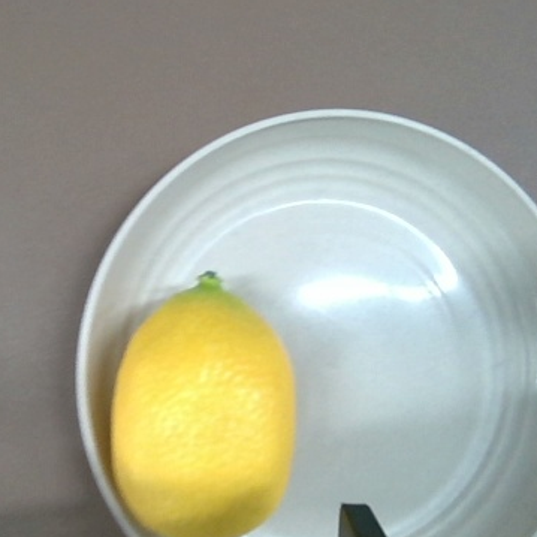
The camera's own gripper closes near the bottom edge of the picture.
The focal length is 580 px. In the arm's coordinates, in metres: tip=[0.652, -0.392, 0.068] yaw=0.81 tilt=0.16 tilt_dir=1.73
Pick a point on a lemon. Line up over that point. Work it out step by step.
Lemon: pixel (204, 418)
Going straight down, the gripper lands at: (167, 515)
Error right in the image ≈ 0.011 m
Error up in the image ≈ 0.030 m
Image right, in the arm's axes = (cos(yaw), sin(yaw)) = (cos(0.81), sin(0.81)) = (0.689, 0.724)
Image up, in the arm's axes = (-sin(yaw), cos(yaw)) = (-0.724, 0.689)
Move = error right * image right + error up * image up = 0.011 * (0.689, 0.724) + 0.030 * (-0.724, 0.689) = (-0.014, 0.029) m
Target = tip + move = (0.652, -0.392) + (-0.014, 0.029) = (0.638, -0.363) m
Length of the move = sqrt((-0.014)^2 + 0.029^2) = 0.032 m
Lined up to begin with (within 0.02 m)? 0.032 >= 0.02, so no
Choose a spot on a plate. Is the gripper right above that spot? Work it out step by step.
Plate: pixel (440, 395)
Going straight down, the gripper lands at: (167, 515)
Error right in the image ≈ 0.114 m
Error up in the image ≈ 0.028 m
Image right, in the arm's axes = (cos(yaw), sin(yaw)) = (cos(0.81), sin(0.81)) = (0.689, 0.724)
Image up, in the arm's axes = (-sin(yaw), cos(yaw)) = (-0.724, 0.689)
Move = error right * image right + error up * image up = 0.114 * (0.689, 0.724) + 0.028 * (-0.724, 0.689) = (0.058, 0.102) m
Target = tip + move = (0.652, -0.392) + (0.058, 0.102) = (0.710, -0.290) m
Length of the move = sqrt(0.058^2 + 0.102^2) = 0.117 m
Lined up (within 0.02 m)? 0.117 >= 0.02, so no
